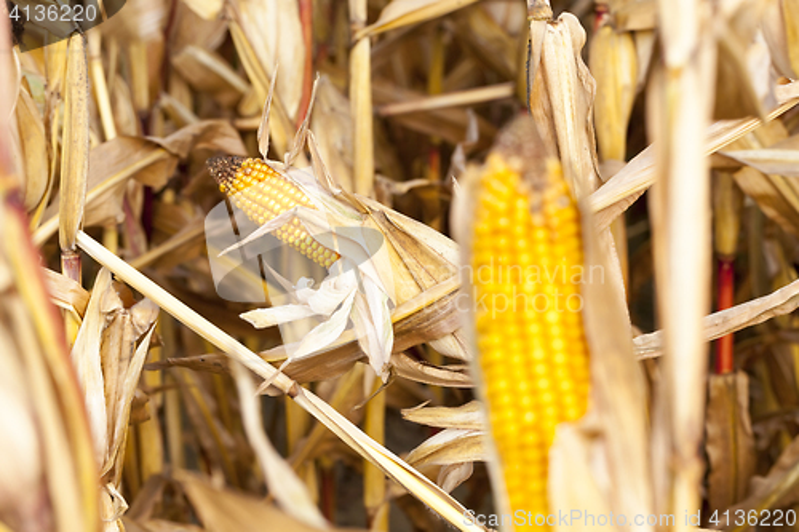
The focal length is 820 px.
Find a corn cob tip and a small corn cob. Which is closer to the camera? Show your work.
Corn cob tip: pixel (269, 202), depth ≈ 52.0 cm
Small corn cob: pixel (526, 312), depth ≈ 35.3 cm
Comparison: 35.3 < 52.0
Answer: small corn cob
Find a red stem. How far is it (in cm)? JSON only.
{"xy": [721, 305], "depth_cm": 76.9}
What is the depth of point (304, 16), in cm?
67.0
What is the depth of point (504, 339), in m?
0.35
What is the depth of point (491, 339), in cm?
35.7
